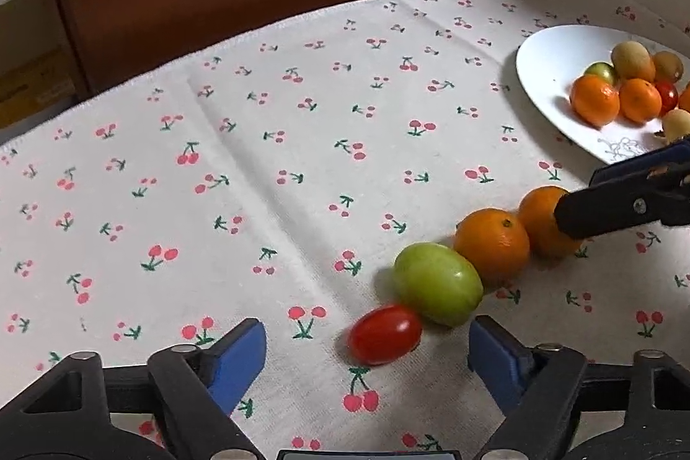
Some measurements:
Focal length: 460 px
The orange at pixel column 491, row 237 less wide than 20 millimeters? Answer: no
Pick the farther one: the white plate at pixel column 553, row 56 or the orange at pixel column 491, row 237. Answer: That's the white plate.
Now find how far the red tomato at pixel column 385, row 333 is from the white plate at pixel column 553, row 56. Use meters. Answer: Approximately 0.247 meters.
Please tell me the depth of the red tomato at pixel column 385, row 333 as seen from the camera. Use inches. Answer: 6.1 inches or so.
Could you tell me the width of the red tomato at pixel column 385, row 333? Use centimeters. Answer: My estimate is 1.9 centimeters.
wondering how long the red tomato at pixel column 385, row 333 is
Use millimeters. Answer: Estimated 27 millimeters.
